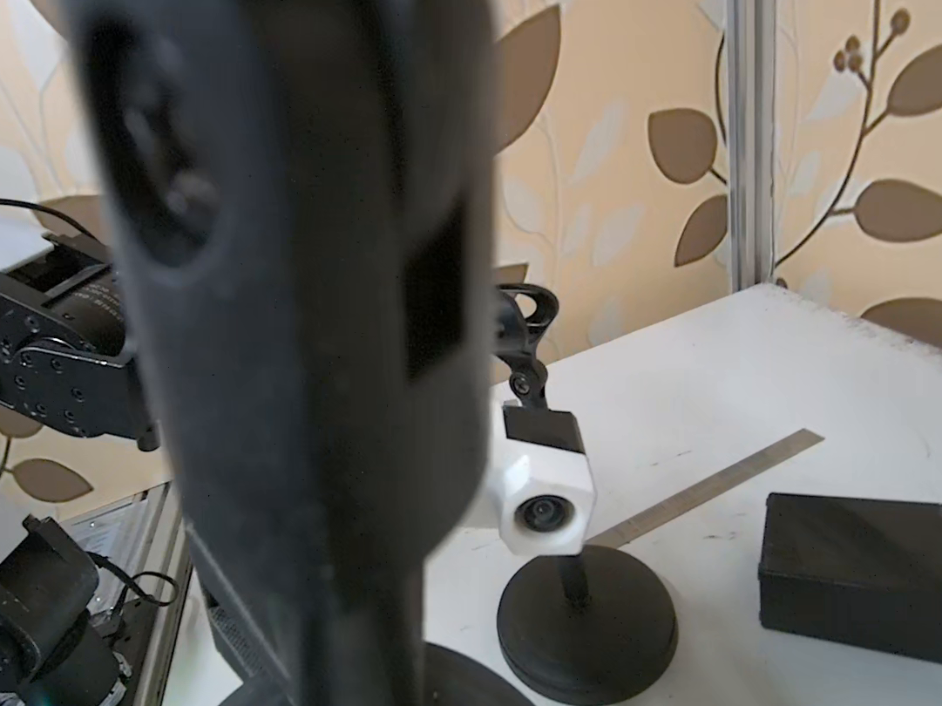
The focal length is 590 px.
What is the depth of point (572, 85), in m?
0.61
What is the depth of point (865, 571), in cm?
31.2
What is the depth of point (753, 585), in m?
0.38
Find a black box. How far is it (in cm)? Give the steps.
Location: (879, 574)
Edge pixels: (874, 648), (893, 501)
Apparent size = √((893 − 874)² + (648 − 501)²) = 148 px
True size ≈ 7.9 cm
Distance from the camera = focal length × true size ÷ apparent size = 590 × 7.9 ÷ 148 = 31.5 cm
